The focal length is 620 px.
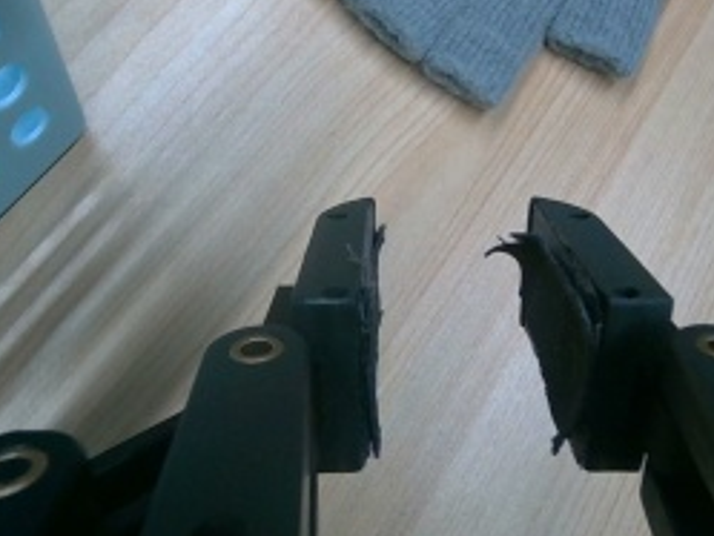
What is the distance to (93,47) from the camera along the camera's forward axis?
0.163m

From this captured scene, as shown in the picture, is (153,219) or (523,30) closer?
(153,219)

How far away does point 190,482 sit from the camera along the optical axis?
0.188ft

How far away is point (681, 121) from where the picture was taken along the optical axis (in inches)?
7.36

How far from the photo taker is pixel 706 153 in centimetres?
18.6

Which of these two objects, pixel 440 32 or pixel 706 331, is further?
pixel 440 32

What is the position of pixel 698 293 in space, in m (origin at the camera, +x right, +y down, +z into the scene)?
(0.099, 0.007, 0.172)

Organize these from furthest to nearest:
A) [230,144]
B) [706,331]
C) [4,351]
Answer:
[230,144], [4,351], [706,331]

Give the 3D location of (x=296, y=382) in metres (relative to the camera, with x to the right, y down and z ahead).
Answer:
(-0.007, 0.013, 0.070)

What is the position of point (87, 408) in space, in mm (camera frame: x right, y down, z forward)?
(-58, 31, 141)

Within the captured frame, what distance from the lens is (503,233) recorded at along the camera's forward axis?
168 millimetres

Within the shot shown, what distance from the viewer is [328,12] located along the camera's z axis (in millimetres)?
177

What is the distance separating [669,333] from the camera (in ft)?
0.244

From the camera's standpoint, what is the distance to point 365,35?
17.7 cm

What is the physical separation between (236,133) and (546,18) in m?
0.097

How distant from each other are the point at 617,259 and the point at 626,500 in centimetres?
9.5

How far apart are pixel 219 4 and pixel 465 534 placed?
5.95 inches

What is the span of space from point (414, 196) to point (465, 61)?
0.134 ft

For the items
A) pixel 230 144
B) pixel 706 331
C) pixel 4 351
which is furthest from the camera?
pixel 230 144

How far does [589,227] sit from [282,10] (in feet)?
0.387

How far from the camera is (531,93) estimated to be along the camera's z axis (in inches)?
7.11

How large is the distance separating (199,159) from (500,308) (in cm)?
8.6

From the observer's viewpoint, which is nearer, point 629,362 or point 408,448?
point 629,362
